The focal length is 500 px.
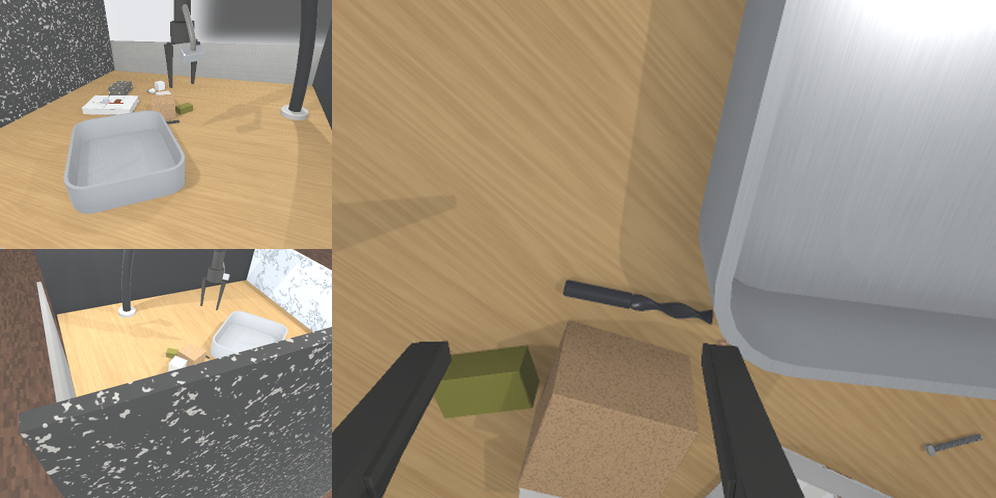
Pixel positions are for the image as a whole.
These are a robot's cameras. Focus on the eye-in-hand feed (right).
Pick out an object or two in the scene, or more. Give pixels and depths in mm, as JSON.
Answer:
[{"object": "bin", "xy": [904, 195], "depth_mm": 293}, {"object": "box", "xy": [611, 418], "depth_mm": 279}, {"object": "bolt", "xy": [952, 443], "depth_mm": 390}]

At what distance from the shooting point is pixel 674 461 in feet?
0.97

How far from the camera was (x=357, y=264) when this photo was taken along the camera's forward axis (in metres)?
0.30

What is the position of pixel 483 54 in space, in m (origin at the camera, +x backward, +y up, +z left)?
(-0.250, 0.098, 0.091)

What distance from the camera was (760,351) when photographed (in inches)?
10.02

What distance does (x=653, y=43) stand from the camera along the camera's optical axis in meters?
0.25

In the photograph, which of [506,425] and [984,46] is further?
[506,425]

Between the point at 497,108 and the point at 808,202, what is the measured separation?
0.18 meters

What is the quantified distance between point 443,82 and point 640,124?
10.4 cm

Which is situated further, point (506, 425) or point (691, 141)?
point (506, 425)

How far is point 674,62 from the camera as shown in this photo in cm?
25.6

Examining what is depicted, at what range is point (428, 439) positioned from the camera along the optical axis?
1.238ft

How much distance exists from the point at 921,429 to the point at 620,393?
9.69 inches

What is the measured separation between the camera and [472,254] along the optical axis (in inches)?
11.94

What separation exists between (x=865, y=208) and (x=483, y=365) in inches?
10.07

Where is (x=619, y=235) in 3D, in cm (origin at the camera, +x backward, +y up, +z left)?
(-30.1, 0.8, 2.7)

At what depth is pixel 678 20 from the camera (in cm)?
24.7
